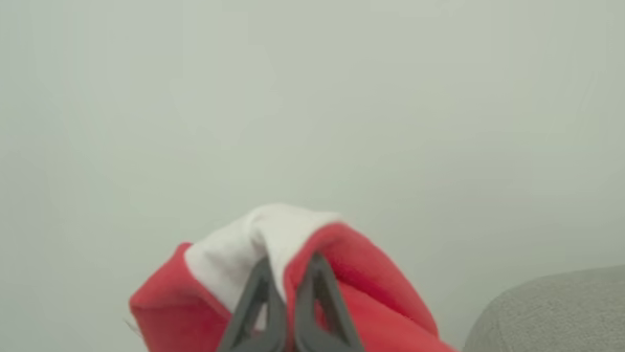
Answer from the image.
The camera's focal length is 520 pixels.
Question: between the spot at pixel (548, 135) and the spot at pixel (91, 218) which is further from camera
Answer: the spot at pixel (91, 218)

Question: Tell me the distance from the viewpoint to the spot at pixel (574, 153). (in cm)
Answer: 63.0cm

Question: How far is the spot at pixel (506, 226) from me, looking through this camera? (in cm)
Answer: 66.8cm

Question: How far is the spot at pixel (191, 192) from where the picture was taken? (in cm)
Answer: 69.5cm

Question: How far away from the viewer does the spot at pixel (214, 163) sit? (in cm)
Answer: 67.9cm

